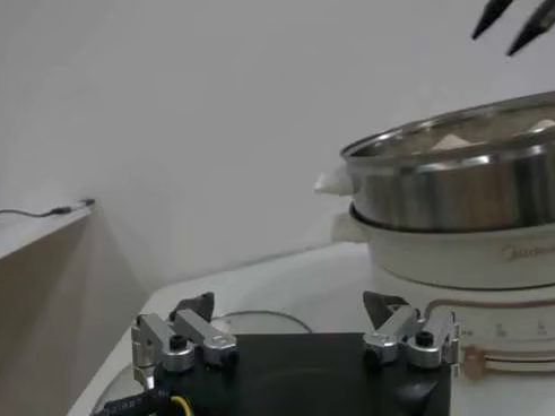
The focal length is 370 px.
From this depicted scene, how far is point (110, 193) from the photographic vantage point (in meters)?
0.763

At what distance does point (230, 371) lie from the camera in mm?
151

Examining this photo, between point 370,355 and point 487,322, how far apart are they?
0.735 ft

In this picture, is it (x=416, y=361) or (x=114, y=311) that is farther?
(x=114, y=311)

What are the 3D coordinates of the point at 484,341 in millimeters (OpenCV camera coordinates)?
(181, 118, 329)

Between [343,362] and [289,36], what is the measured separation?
2.170 ft

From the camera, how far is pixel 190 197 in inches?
30.16

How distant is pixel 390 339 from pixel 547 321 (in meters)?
0.232

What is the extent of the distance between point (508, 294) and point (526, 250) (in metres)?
0.042

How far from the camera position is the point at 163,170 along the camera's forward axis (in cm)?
75.2

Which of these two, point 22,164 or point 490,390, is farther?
point 22,164

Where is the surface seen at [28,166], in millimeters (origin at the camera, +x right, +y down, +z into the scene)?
(-513, -85, 750)

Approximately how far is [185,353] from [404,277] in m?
0.279

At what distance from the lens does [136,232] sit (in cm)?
78.3

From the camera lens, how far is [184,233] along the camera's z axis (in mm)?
784

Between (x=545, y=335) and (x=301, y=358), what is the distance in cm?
26.3

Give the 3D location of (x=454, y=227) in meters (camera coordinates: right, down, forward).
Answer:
(0.149, 0.017, 0.317)

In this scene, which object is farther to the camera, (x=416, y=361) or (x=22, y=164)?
(x=22, y=164)

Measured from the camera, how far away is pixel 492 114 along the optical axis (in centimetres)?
50.7

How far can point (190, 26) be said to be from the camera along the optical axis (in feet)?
2.264

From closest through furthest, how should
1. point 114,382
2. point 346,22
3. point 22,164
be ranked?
1. point 114,382
2. point 346,22
3. point 22,164

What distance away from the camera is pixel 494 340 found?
1.064 ft

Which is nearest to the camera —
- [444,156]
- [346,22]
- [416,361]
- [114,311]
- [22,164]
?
[416,361]
